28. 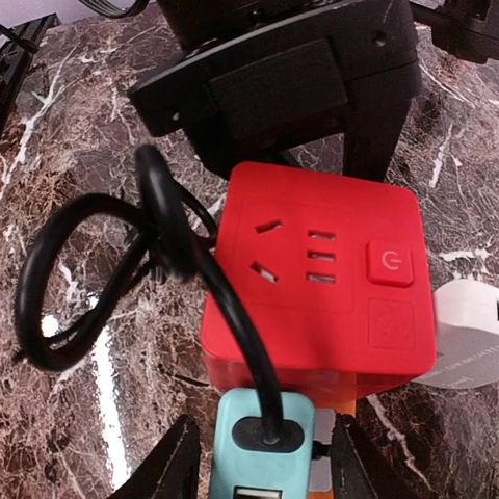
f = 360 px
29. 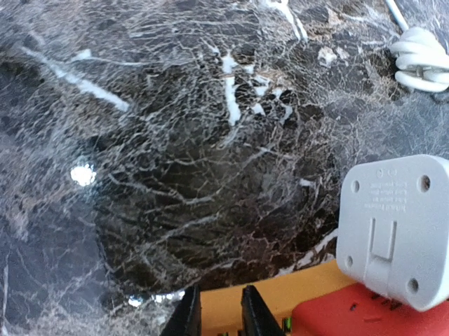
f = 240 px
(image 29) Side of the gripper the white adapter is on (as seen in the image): right
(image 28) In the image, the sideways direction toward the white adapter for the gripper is right.
